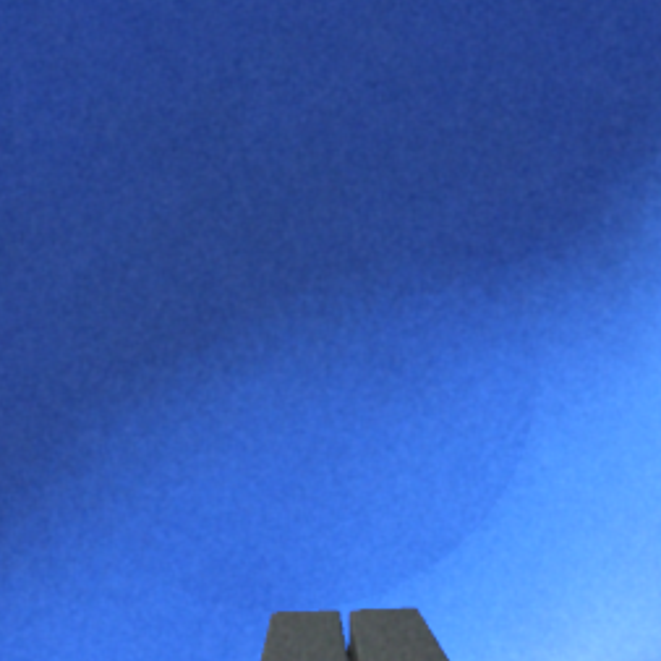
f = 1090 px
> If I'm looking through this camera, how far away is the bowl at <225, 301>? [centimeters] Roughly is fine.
13 cm
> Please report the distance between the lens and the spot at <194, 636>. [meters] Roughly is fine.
0.14 m
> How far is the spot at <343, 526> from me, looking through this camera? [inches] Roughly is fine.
5 in
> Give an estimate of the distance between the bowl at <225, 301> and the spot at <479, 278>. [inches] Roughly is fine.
1 in
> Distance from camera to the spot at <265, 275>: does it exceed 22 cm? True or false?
False
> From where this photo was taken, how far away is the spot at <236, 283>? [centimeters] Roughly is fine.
12 cm
